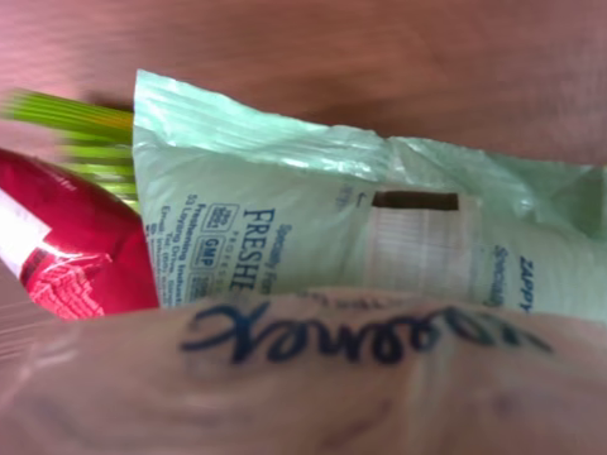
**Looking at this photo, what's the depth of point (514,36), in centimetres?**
About 13.2 cm

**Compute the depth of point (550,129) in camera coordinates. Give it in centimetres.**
About 14.1 cm

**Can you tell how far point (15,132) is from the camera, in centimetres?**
About 13.7 cm

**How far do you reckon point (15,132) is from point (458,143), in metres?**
About 0.146 m

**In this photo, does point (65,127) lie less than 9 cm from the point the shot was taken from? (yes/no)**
No

